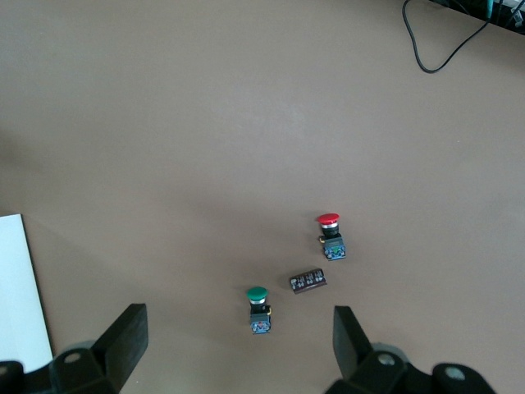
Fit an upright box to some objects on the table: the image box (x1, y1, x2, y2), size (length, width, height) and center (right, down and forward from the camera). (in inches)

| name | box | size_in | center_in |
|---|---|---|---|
| black rectangular electronic component | [290, 268, 326, 294] | [2.5, 1.2, 1.0] | [3.2, 5.9, 22.8] |

